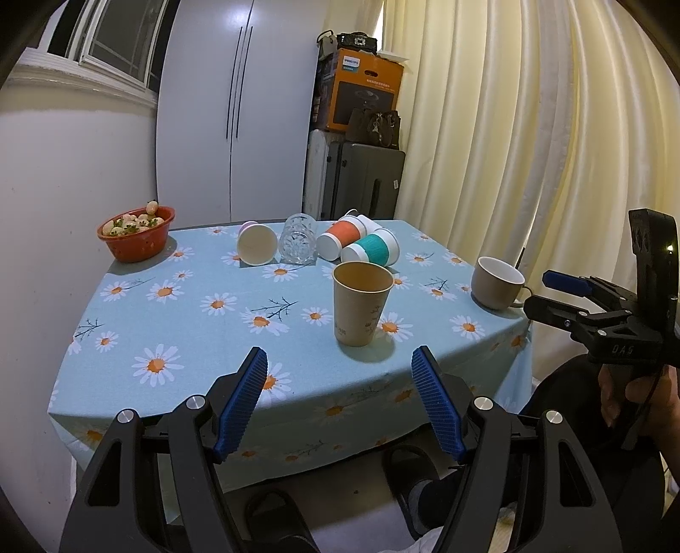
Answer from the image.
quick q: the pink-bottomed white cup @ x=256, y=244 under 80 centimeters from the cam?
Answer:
yes
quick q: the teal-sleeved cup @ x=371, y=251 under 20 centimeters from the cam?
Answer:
no
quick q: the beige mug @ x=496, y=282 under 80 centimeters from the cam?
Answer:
yes
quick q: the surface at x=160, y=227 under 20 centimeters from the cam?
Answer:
no
